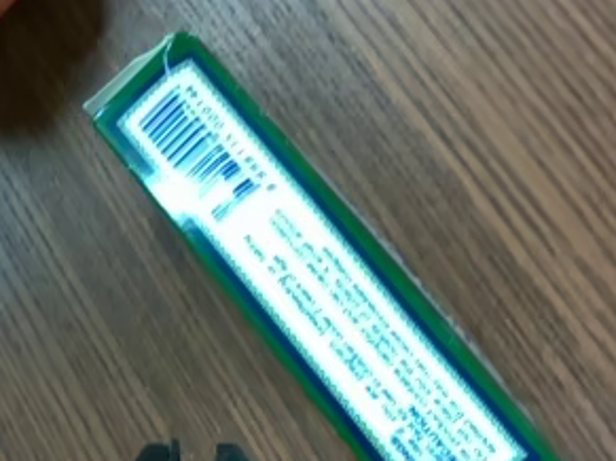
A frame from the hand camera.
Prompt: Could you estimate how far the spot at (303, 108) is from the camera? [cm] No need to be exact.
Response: 15 cm.

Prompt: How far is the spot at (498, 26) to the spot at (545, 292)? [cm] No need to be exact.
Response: 6 cm.

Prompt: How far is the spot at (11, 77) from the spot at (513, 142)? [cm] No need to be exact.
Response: 11 cm.

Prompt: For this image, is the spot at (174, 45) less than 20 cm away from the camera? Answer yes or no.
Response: Yes.

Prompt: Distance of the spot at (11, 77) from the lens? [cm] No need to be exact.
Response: 16 cm.

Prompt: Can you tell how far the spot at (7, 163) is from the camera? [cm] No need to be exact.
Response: 15 cm.

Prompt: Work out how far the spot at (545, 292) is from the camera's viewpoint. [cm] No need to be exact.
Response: 14 cm.

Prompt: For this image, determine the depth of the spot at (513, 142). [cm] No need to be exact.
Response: 15 cm.

